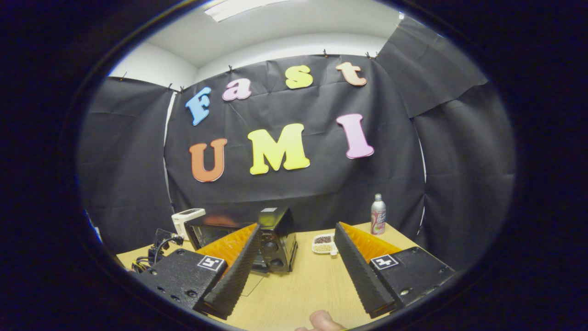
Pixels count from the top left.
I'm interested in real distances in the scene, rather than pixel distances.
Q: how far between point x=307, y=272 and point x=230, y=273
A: The distance is about 41.6 cm.
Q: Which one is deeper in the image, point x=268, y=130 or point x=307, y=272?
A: Point x=268, y=130.
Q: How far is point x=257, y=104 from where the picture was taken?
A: The camera is 89.0 cm from point x=257, y=104.
